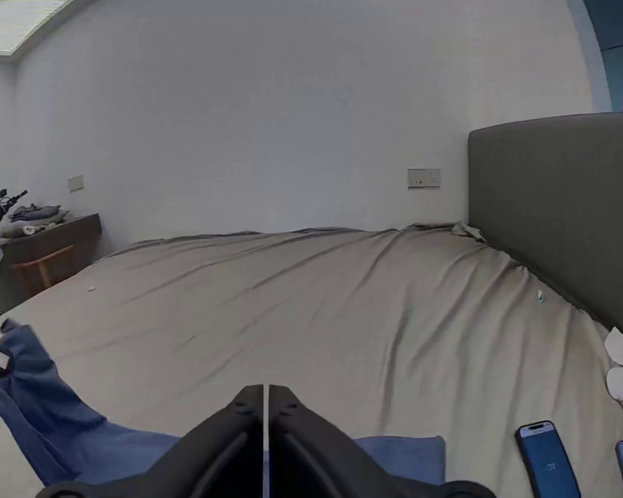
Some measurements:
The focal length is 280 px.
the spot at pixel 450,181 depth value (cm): 134
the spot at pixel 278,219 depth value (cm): 149
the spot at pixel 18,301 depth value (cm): 112
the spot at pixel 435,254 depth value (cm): 100
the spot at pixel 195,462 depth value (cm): 5
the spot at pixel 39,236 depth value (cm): 106
